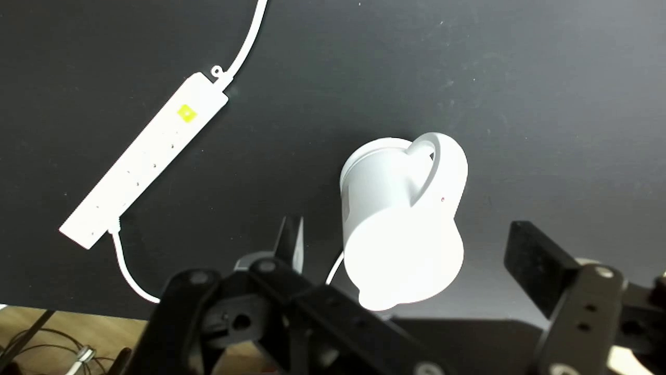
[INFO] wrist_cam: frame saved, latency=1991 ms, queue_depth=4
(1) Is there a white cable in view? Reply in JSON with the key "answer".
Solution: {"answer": "yes"}
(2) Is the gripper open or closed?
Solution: Open.
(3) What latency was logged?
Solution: 1991 ms
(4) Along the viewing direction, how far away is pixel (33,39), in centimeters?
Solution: approx. 46.8 centimeters
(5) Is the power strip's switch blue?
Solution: No, it's yellow.
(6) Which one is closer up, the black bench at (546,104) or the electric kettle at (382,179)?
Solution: the electric kettle
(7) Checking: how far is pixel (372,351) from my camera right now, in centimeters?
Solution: approx. 7.4 centimeters
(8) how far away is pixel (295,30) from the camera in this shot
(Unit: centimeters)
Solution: approx. 45.7 centimeters
